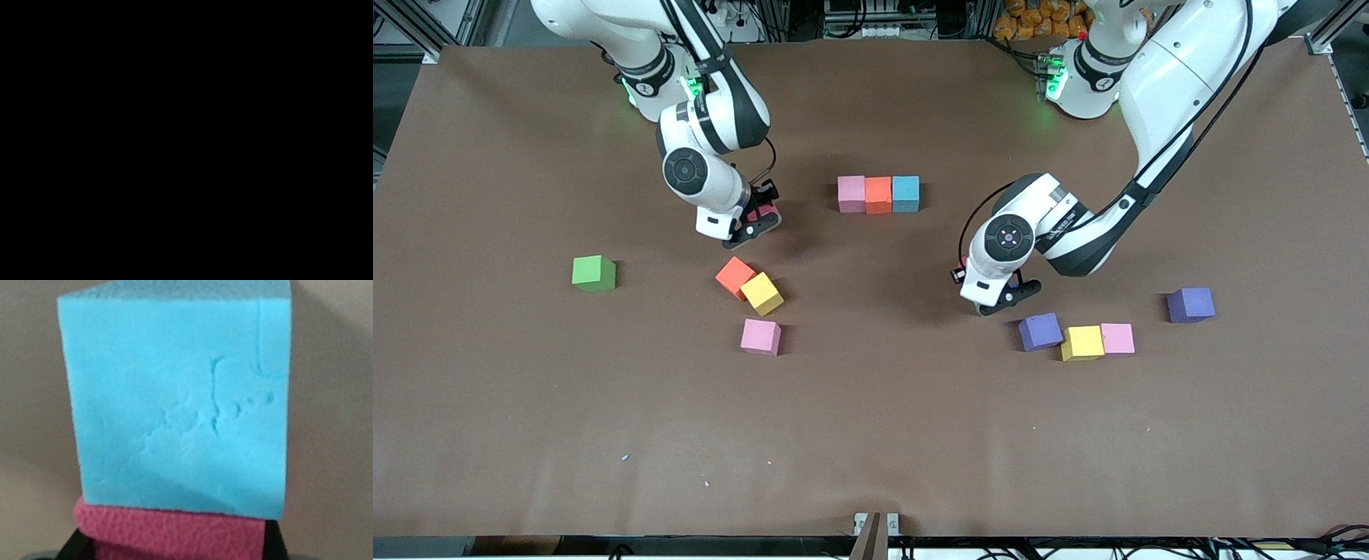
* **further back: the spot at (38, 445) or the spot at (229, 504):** the spot at (38, 445)
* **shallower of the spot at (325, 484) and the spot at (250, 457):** the spot at (250, 457)
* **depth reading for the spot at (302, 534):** 19 cm
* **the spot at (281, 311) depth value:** 10 cm
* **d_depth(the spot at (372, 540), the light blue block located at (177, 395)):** 7 cm
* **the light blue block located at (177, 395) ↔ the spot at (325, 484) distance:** 10 cm
